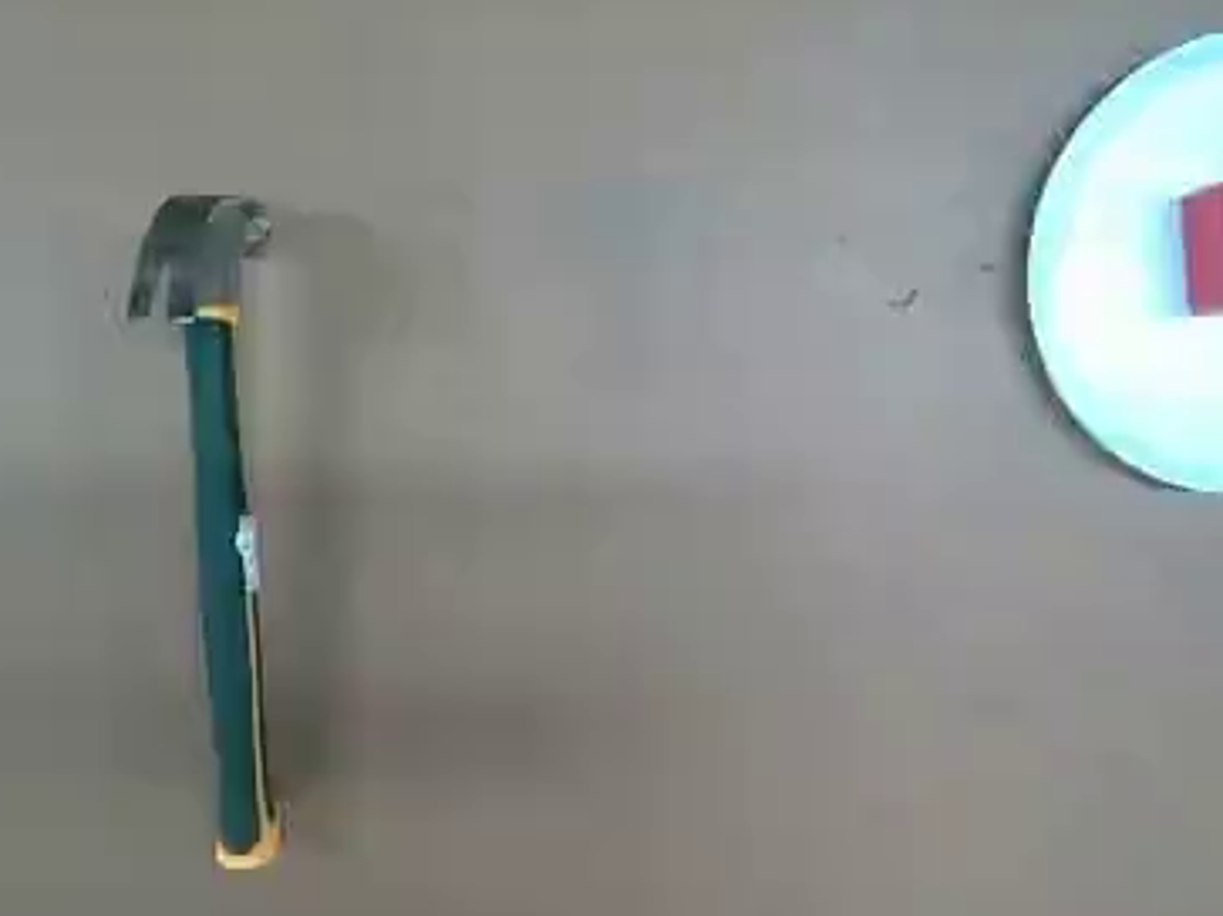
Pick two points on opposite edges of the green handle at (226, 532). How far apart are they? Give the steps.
Real span ≈ 23.5 cm
Endpoints: (211, 314), (250, 868)
Span in the image = √((250 − 211)² + (868 − 314)²) = 555 px
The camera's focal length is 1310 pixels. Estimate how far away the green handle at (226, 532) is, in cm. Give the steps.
Distance = focal length × real span ÷ span in the image = 1310 × 23.5 ÷ 555 = 55.5 cm
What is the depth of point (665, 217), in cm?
54.3
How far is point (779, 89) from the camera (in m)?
0.534
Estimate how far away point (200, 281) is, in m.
0.471
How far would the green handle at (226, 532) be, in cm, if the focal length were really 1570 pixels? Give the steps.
Distance = focal length × real span ÷ span in the image = 1570 × 23.5 ÷ 555 = 66.5 cm
